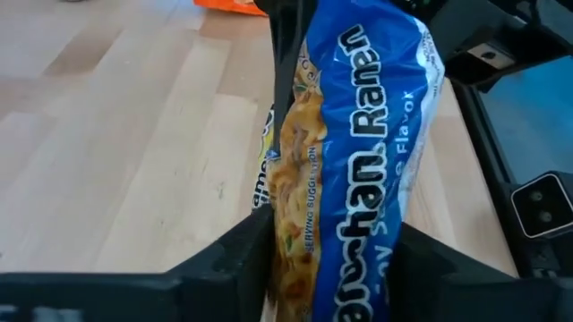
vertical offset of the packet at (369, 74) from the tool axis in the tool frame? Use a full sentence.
In the gripper's own frame, the packet at (369, 74)'s up/down displacement from the approach line is 5.1 centimetres up.
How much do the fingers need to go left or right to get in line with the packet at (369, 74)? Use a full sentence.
For the fingers to line up with the packet at (369, 74), the hand should shift 1.1 centimetres right.
